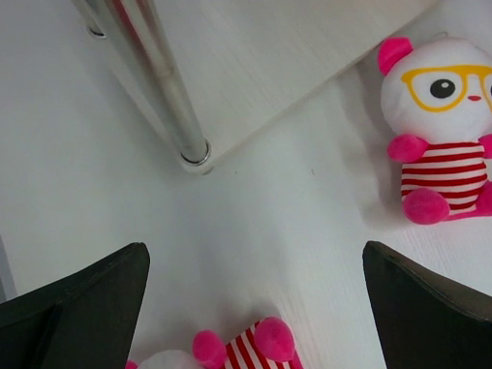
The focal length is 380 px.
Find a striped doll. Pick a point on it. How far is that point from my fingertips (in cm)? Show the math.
Where the fingertips would meet: pixel (254, 252), depth ≈ 14.9 cm
Striped doll: pixel (442, 99), depth ≈ 35.7 cm
Forward = object depth - fingertip depth = 35.7 - 14.9 = 20.8 cm
Right of the fingertips ≈ 18.0 cm
Down from the fingertips ≈ -11.9 cm
Distance = sqrt(forward^2 + right^2 + down^2) = sqrt(20.8^2 + 18.0^2 + (-11.9)^2) = 30.0 cm
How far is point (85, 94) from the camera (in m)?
0.432
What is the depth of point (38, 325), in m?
0.077
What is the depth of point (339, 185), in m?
0.426
